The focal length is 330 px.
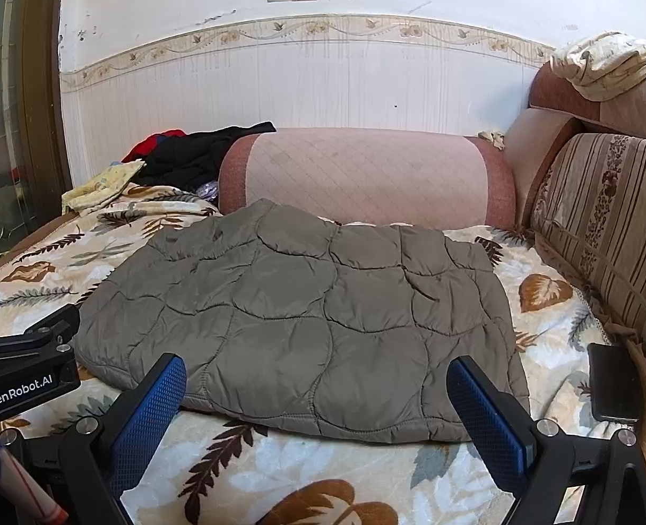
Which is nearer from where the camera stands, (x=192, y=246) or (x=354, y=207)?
(x=192, y=246)

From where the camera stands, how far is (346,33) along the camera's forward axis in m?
0.860

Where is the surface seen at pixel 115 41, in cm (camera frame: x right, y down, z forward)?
(-84.1, -90.9, 89.9)

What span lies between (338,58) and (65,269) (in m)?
0.977

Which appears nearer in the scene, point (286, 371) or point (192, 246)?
point (286, 371)

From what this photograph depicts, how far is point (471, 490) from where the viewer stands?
0.226 m

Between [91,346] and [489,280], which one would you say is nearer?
[91,346]

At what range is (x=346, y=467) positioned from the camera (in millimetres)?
260

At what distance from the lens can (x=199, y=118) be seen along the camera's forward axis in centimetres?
103.8

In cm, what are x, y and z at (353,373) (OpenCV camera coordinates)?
(2.7, 9.8, 27.7)

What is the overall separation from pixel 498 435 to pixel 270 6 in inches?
47.30

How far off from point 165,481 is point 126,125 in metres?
1.310

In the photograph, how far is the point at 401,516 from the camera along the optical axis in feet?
0.701

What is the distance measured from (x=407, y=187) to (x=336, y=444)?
0.642 meters

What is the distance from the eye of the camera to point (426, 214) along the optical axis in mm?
785

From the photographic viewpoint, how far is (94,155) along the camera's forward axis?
3.751 ft

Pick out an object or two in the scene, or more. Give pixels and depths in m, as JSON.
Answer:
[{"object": "leaf-patterned blanket", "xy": [321, 491], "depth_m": 0.238}, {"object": "pink bolster", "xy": [364, 178], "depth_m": 0.784}, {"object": "yellow cloth", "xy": [104, 189], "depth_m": 0.878}]

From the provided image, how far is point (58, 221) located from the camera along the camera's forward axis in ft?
2.512
